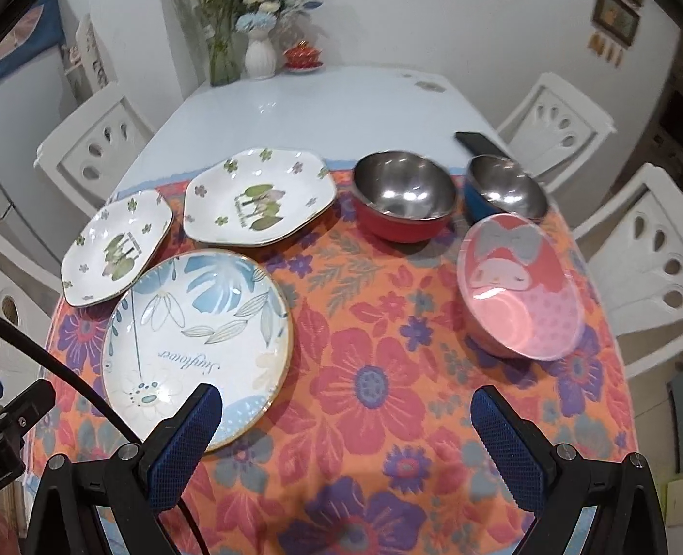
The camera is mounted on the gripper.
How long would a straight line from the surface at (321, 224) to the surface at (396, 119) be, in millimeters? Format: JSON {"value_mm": 351}
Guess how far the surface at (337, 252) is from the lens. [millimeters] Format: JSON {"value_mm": 327}
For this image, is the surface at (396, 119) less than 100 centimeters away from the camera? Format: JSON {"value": true}
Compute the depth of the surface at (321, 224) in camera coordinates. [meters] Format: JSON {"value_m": 0.351}
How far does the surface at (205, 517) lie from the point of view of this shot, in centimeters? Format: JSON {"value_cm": 16.8}
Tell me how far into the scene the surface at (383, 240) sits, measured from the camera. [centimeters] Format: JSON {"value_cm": 33.8}
